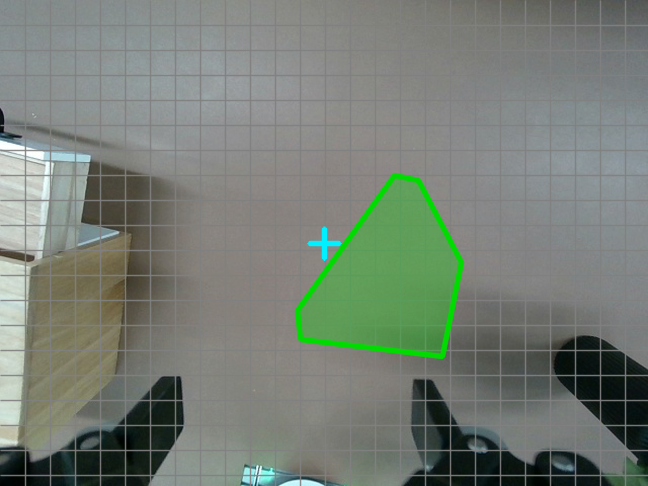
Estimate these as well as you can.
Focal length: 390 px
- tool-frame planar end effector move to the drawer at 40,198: 29.9 centimeters left, 8.0 centimeters up.
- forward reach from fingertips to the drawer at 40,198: 27.4 centimeters.
